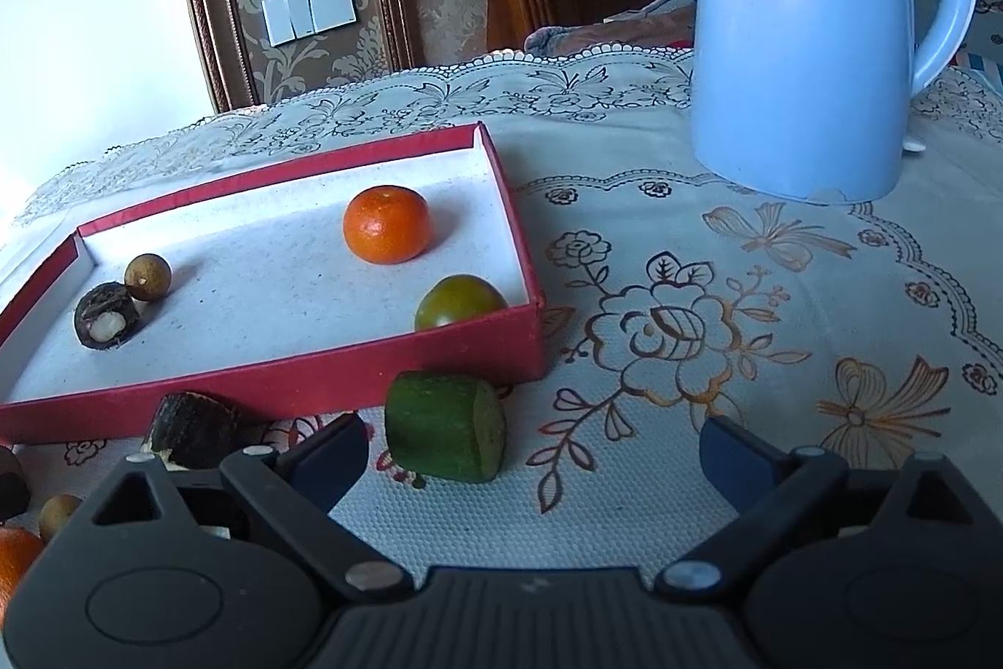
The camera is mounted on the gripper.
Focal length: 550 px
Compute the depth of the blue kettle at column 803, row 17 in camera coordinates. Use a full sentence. Relative to the camera, the blue kettle at column 803, row 17 sits at a depth of 23.8cm.
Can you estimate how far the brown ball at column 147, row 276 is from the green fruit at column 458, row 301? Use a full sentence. From the green fruit at column 458, row 301 to the brown ball at column 147, row 276 it is 20.1cm.
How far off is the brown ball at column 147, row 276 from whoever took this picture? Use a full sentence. The z-distance from the camera to the brown ball at column 147, row 276 is 24.9cm.
